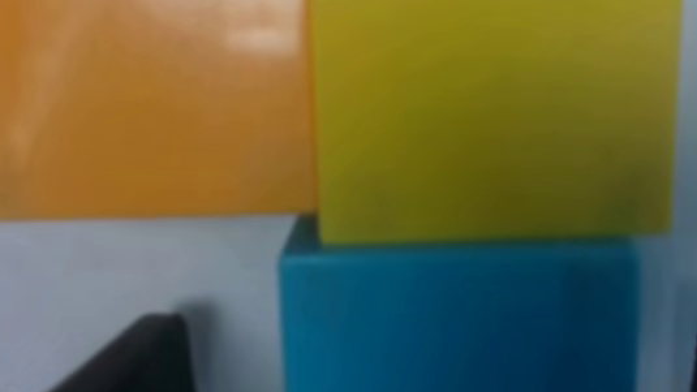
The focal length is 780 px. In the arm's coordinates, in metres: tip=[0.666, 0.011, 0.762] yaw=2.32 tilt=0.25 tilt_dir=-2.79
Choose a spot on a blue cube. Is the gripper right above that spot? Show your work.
Blue cube: pixel (459, 347)
Going straight down, the gripper lands at: (434, 351)
Offset right in the picture ≈ 0.000 m
Offset up in the picture ≈ 0.011 m
Picture right, in the arm's axes = (cos(yaw), sin(yaw)) = (cos(2.32), sin(2.32)) = (-0.681, 0.732)
Picture up, in the arm's axes = (-sin(yaw), cos(yaw)) = (-0.732, -0.681)
Move = offset right * picture right + offset up * picture up = 0.000 * (-0.681, 0.732) + 0.011 * (-0.732, -0.681) = (-0.008, -0.007) m
New position = tip + move = (0.666, 0.011) + (-0.008, -0.007) = (0.658, 0.004) m
Length of the move = sqrt((-0.008)^2 + (-0.007)^2) = 0.011 m
Lined up (within 0.02 m)? 0.011 < 0.02, so yes
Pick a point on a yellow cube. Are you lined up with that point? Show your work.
Yellow cube: pixel (498, 54)
Going straight down, the gripper lands at: (434, 351)
Offset right in the picture ≈ 0.004 m
Offset up in the picture ≈ 0.045 m
Picture right, in the arm's axes = (cos(yaw), sin(yaw)) = (cos(2.32), sin(2.32)) = (-0.681, 0.732)
Picture up, in the arm's axes = (-sin(yaw), cos(yaw)) = (-0.732, -0.681)
Move = offset right * picture right + offset up * picture up = 0.004 * (-0.681, 0.732) + 0.045 * (-0.732, -0.681) = (-0.036, -0.028) m
New position = tip + move = (0.666, 0.011) + (-0.036, -0.028) = (0.630, -0.017) m
Length of the move = sqrt((-0.036)^2 + (-0.028)^2) = 0.046 m
Lined up (within 0.02 m)? 0.046 >= 0.02, so no
